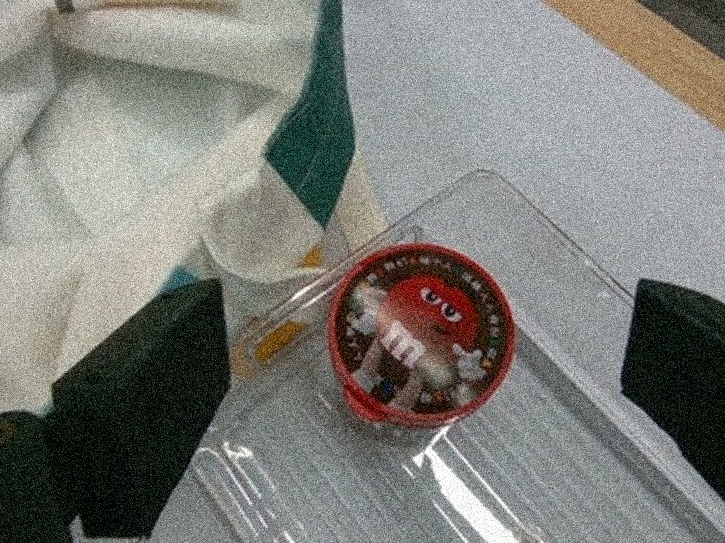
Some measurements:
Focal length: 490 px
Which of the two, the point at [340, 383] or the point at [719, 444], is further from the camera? The point at [340, 383]
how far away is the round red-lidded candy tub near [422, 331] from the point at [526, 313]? 111 millimeters
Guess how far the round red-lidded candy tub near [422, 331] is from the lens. 163 millimeters
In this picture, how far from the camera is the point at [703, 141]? 306 millimeters
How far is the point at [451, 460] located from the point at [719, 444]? 160 millimeters
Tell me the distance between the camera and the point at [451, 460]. 221 millimeters
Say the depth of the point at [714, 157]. 301 millimeters
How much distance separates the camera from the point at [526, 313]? 253 millimeters
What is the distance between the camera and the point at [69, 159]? 289 millimeters
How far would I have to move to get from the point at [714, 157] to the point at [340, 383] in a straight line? 288 millimeters
